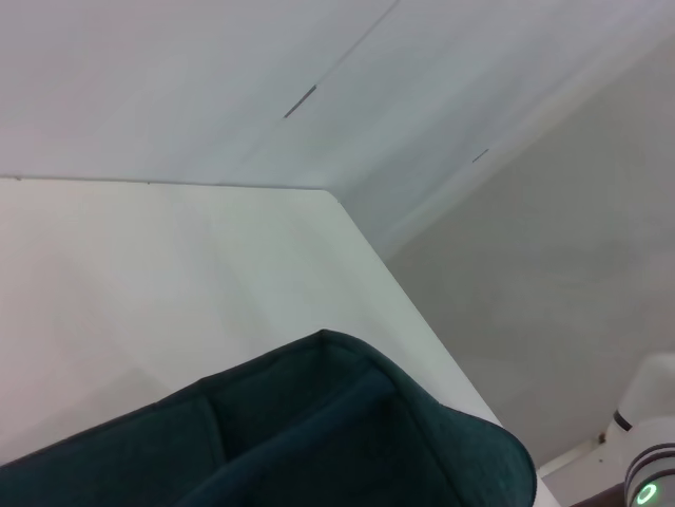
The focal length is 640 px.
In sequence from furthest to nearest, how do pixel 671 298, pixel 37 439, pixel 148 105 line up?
pixel 671 298 > pixel 148 105 > pixel 37 439

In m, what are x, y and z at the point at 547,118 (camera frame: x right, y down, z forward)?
(0.438, -0.278, 1.305)

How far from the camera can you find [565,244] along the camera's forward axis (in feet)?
4.865

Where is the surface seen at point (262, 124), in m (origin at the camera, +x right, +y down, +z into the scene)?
(-0.063, -0.121, 0.590)

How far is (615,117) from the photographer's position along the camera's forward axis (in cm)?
139.0

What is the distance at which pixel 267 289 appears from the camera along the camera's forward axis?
24.30 inches

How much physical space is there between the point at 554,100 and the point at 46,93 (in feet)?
3.280

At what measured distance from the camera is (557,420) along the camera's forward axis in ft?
5.212

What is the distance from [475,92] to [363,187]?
0.212 meters

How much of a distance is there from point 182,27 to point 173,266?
19.7cm

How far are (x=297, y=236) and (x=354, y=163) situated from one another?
0.159 m

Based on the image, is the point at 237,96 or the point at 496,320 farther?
the point at 496,320

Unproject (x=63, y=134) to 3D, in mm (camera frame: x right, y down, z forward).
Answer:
(-180, -82, 438)

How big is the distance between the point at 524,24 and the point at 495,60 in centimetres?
6.0

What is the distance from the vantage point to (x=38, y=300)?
1.326ft

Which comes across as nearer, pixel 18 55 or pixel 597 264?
pixel 18 55

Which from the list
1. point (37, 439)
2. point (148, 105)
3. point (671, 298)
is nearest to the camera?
point (37, 439)

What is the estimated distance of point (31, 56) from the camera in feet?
1.176

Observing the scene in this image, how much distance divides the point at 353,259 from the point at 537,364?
36.28 inches

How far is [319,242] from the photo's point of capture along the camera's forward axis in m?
0.773

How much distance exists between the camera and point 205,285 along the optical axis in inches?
21.48

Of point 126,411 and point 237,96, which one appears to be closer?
point 126,411

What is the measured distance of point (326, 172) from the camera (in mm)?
812
